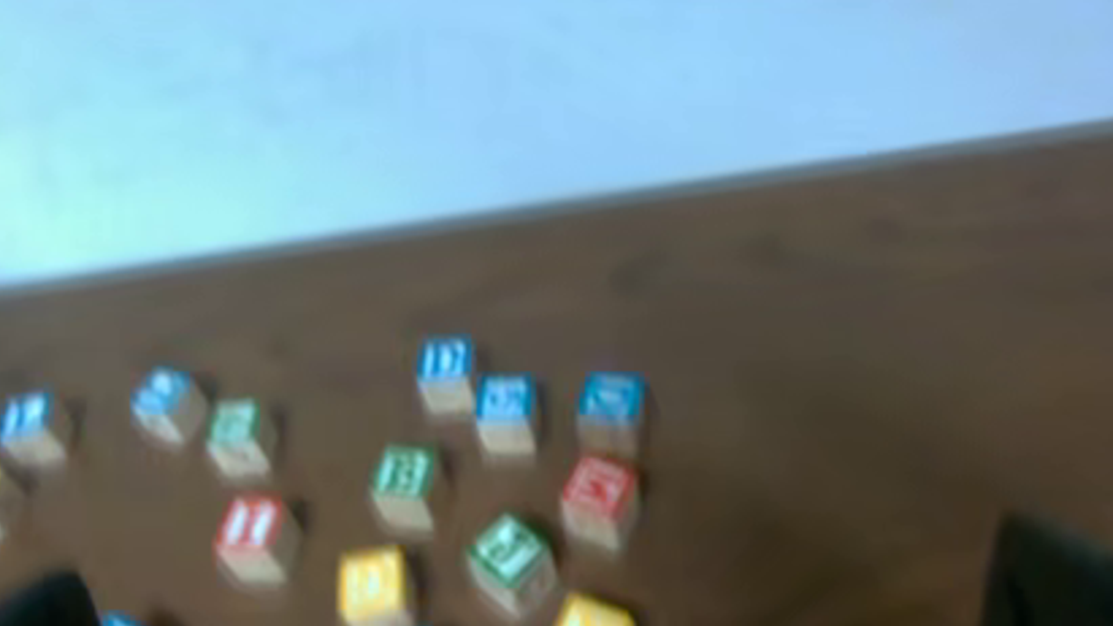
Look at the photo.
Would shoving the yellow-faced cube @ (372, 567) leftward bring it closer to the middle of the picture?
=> no
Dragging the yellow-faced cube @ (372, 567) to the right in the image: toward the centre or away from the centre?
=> toward the centre
